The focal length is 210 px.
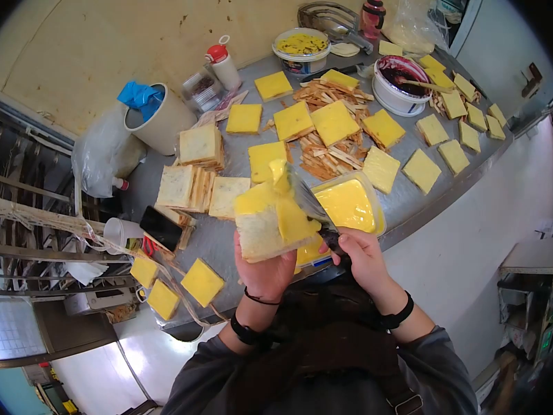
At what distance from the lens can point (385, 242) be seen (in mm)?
517

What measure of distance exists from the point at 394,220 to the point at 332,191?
7.89 inches

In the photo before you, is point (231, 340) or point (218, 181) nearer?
point (231, 340)

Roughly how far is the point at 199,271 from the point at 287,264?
36.5 centimetres

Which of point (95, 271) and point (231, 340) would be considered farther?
point (95, 271)

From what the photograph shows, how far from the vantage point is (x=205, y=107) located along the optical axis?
688 millimetres

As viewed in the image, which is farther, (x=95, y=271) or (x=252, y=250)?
(x=95, y=271)

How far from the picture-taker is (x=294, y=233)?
0.900ft

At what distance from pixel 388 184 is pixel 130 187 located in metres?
0.894

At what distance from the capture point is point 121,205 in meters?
0.691

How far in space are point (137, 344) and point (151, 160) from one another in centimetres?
175.1

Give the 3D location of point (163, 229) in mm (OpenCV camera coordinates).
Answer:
(-540, 104, 912)

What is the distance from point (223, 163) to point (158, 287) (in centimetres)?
45.7

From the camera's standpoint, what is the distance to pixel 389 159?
53.3 centimetres

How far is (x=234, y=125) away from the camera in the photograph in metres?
0.610

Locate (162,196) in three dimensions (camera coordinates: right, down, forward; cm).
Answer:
(-30.3, -3.0, 51.0)

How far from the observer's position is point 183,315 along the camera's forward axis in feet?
1.849

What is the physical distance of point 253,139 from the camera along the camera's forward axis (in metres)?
0.642

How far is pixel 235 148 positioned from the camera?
0.645m

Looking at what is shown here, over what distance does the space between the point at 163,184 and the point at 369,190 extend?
53.3 centimetres

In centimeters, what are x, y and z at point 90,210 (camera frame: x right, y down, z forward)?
(-72.2, 0.6, 59.3)
